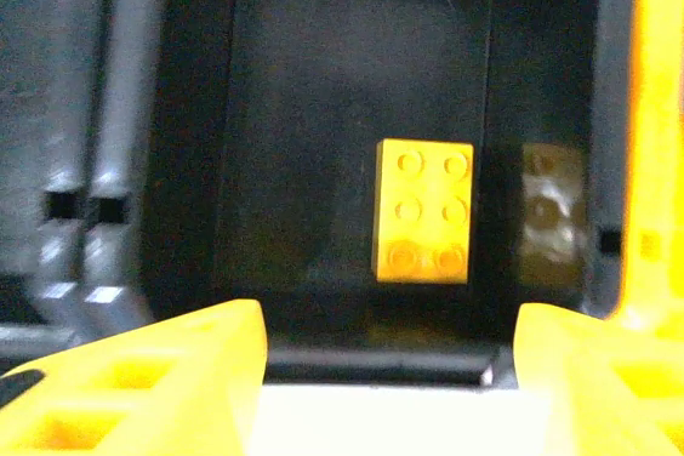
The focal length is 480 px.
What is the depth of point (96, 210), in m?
0.096
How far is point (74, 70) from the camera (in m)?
0.095
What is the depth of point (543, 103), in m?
0.141
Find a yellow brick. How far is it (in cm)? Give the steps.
Location: (423, 211)
Edges: (420, 282), (426, 141)
Size in pixels = √((426 - 420)² + (282 - 141)²) = 141 px
True size ≈ 4.8 cm
Distance = focal length × true size / size in pixels = 480 × 4.8 / 141 = 16.3 cm
